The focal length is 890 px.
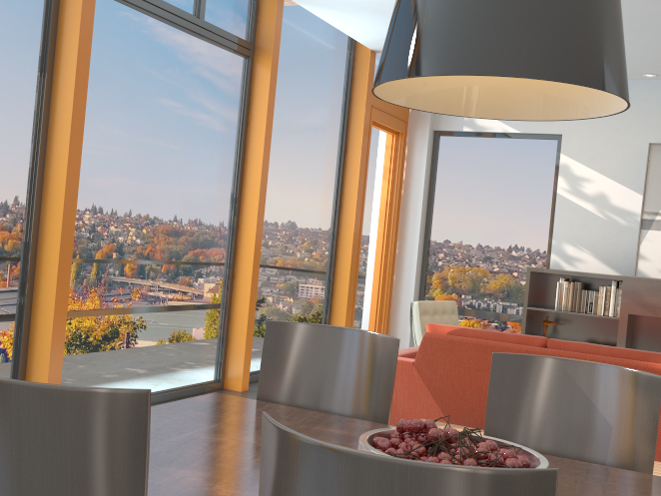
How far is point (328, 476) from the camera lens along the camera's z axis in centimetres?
126

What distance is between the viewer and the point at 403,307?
9842 mm

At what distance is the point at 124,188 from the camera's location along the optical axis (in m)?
5.68

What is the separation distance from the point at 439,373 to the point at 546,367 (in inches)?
84.3

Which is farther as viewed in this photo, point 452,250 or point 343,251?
point 452,250

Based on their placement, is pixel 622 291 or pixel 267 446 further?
pixel 622 291

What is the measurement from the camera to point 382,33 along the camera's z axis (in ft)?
26.2

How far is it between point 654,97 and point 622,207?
1.14 m

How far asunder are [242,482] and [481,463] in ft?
1.72

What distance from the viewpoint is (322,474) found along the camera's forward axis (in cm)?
127

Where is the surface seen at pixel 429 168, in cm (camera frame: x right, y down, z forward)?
(111, -89, 992)

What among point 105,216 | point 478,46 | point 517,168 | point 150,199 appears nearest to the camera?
point 478,46

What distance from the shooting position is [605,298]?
27.9ft

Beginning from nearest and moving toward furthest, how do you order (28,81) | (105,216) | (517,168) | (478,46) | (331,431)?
1. (478,46)
2. (331,431)
3. (28,81)
4. (105,216)
5. (517,168)

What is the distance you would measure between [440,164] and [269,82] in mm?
3498

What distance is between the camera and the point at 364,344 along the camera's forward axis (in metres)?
2.93

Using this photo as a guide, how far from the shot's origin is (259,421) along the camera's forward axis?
8.41 ft

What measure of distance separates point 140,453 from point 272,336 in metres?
1.43

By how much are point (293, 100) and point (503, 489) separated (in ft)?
22.0

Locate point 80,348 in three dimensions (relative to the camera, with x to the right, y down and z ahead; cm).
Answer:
(-155, 62, 543)

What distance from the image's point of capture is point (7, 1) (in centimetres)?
464

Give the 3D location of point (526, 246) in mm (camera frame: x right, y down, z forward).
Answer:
(2089, -22, 9515)

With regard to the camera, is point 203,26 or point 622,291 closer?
point 203,26
